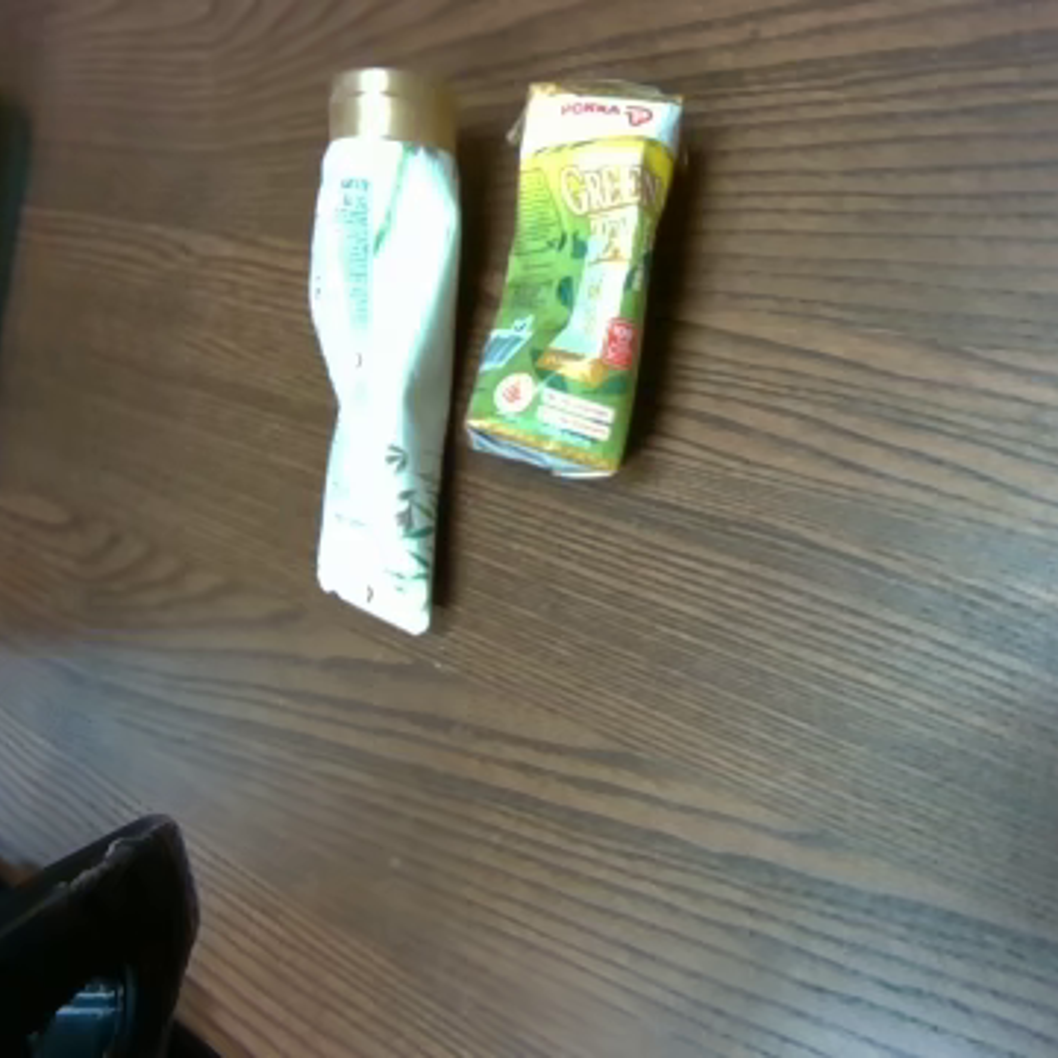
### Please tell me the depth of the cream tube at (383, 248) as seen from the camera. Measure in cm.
Approx. 35.7 cm.

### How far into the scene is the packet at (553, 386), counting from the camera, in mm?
Approx. 323 mm.

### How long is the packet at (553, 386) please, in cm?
Approx. 13.2 cm.

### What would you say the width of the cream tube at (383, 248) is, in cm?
Approx. 4.6 cm.

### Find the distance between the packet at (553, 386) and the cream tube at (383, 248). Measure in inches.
Approx. 3.7 in.

